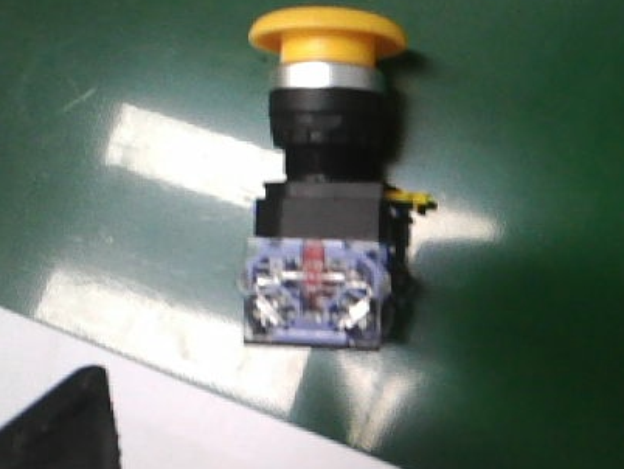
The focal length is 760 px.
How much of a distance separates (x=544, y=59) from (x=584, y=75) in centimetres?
1.1

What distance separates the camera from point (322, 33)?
0.567ft

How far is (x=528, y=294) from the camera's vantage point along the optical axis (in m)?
0.191

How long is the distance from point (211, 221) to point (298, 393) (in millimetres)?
52

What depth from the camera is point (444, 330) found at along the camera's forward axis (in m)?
0.195

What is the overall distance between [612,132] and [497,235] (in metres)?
0.039

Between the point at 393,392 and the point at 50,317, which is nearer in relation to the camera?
the point at 393,392

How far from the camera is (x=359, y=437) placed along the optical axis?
0.651ft

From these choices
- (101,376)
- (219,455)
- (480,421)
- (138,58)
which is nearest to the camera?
(101,376)

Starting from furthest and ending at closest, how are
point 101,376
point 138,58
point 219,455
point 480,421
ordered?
point 219,455 > point 138,58 > point 480,421 > point 101,376

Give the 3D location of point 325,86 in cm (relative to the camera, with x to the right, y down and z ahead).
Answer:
(0.3, -3.4, 17.3)

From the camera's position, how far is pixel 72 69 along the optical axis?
0.222 meters

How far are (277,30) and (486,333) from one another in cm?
9.1

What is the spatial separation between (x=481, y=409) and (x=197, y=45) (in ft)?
0.406

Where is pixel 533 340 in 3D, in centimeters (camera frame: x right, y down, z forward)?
(5.6, 2.7, 19.0)

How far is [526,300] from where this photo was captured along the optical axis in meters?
0.191

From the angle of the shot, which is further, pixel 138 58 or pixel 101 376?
pixel 138 58

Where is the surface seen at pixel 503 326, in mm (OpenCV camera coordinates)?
(49, 23, 192)

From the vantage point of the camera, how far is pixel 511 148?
0.194 meters

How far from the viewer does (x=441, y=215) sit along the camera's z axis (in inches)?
7.75

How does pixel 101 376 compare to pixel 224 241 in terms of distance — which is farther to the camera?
pixel 224 241

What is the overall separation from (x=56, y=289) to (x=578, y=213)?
0.466 ft

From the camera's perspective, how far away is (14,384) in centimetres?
29.7
